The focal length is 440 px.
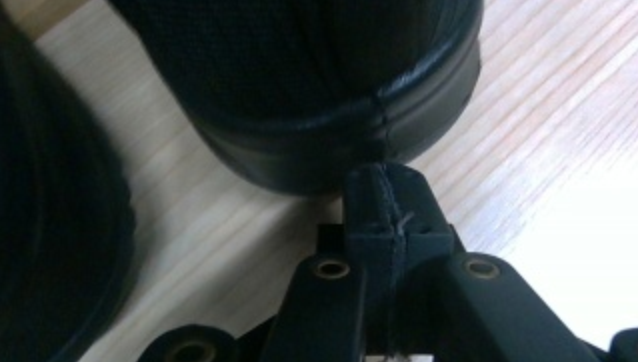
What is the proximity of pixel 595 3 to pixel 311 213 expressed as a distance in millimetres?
112

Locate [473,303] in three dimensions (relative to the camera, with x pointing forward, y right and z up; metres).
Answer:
(0.063, 0.023, -0.018)

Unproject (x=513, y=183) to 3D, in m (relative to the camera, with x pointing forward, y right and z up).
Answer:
(0.123, 0.056, -0.001)

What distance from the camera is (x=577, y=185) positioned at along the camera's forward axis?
12.1 cm

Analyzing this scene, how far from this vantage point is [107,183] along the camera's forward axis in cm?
13.2

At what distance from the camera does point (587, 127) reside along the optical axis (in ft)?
0.409

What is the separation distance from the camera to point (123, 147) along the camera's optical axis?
13.8 cm

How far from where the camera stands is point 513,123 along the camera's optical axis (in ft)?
0.418

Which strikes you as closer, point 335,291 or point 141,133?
point 335,291

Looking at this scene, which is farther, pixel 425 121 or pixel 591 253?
pixel 591 253

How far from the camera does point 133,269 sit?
0.128 metres

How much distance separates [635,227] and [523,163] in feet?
0.114

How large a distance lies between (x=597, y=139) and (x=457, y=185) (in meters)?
0.044

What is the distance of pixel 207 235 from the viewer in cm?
12.8

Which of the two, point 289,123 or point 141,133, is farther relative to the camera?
point 141,133

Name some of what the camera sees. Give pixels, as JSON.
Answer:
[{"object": "black shoe", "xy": [317, 57]}]

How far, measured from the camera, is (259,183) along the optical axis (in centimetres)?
12.3

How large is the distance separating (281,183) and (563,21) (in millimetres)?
104
